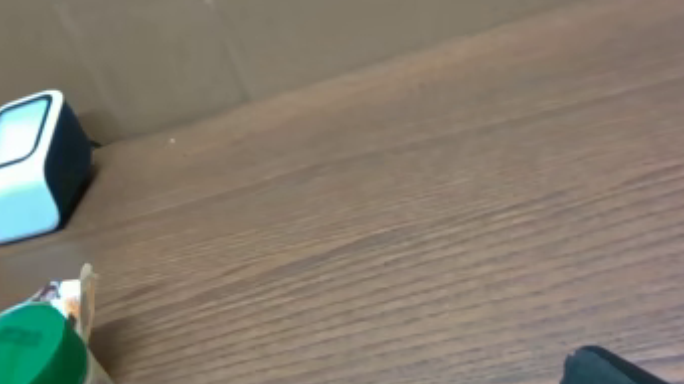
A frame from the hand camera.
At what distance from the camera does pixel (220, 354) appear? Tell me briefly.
The z-distance from the camera to pixel (220, 354) is 36.5 cm.
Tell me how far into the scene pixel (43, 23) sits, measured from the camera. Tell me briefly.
In camera coordinates, pixel (43, 23) has a depth of 60.2 cm.
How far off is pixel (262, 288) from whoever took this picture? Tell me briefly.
The distance between the lens and pixel (262, 288) is 40.2 cm.
